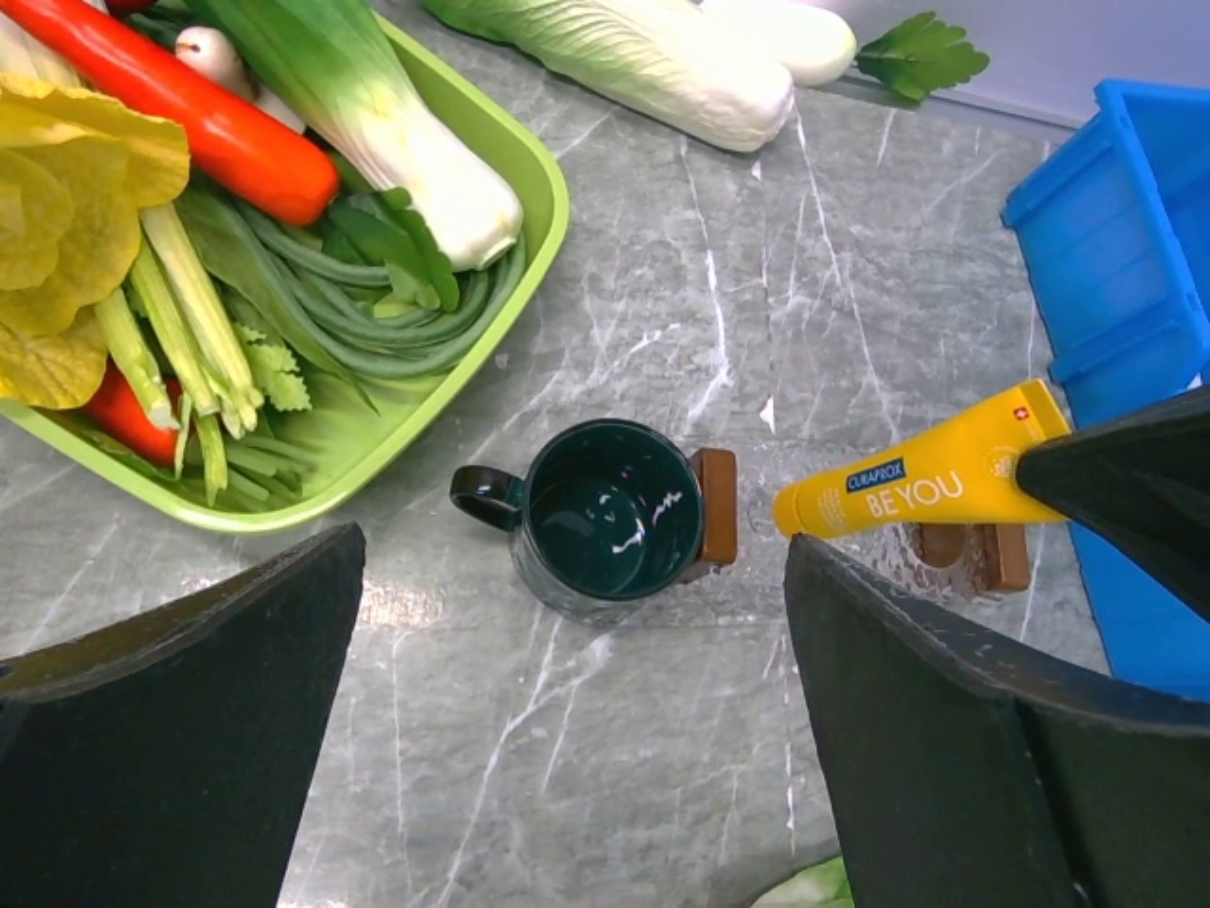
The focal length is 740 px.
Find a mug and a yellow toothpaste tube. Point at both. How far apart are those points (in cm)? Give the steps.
Mug: at (607, 524), depth: about 42.9 cm
Yellow toothpaste tube: at (951, 473), depth: about 24.6 cm
Difference in the image plane: about 11.9 cm
Depth difference = 42.9 - 24.6 = 18.3 cm
Distance = sqrt(difference in the image plane^2 + depth difference^2) = sqrt(11.9^2 + 18.3^2) = 21.8 cm
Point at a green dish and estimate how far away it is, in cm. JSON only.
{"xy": [350, 439], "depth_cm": 41.6}
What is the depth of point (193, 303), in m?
0.350
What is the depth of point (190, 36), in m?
0.367
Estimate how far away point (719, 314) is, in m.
0.504
